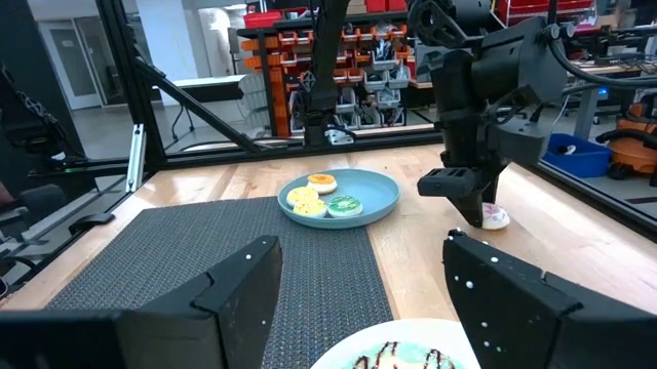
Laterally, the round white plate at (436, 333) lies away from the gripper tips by 68 millimeters right.
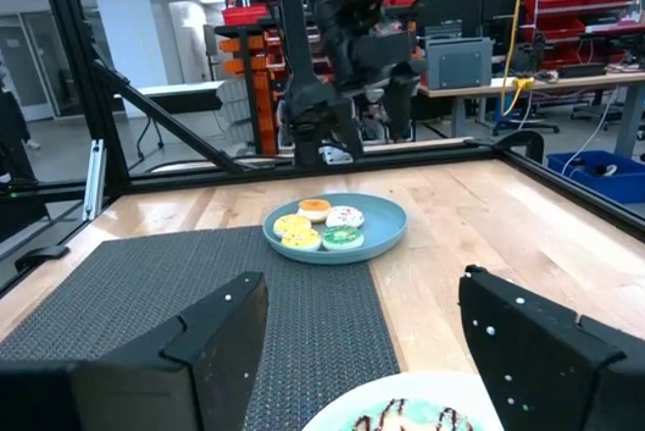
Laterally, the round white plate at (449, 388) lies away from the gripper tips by 66 millimeters right.
